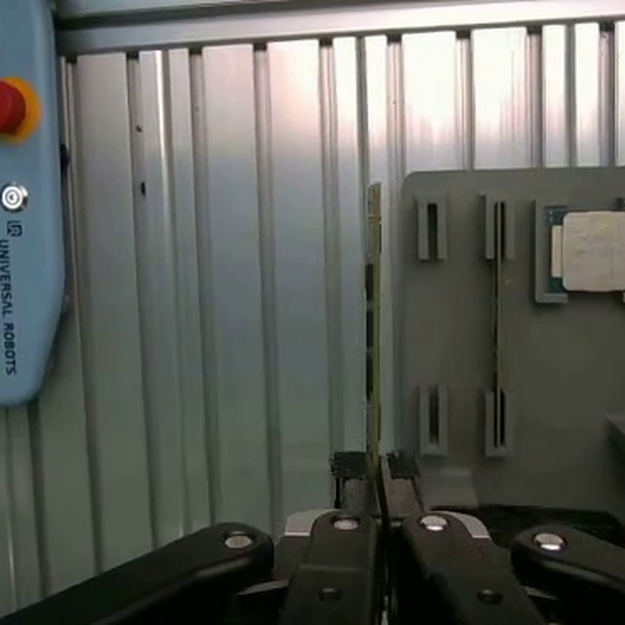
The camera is 394 millimeters above the tabletop.
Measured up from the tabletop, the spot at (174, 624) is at 312 millimeters.
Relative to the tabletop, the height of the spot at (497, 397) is 20 millimeters.
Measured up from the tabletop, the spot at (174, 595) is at 313 millimeters.
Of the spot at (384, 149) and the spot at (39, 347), the spot at (384, 149) is lower.
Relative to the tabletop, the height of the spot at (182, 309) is 0 millimeters.
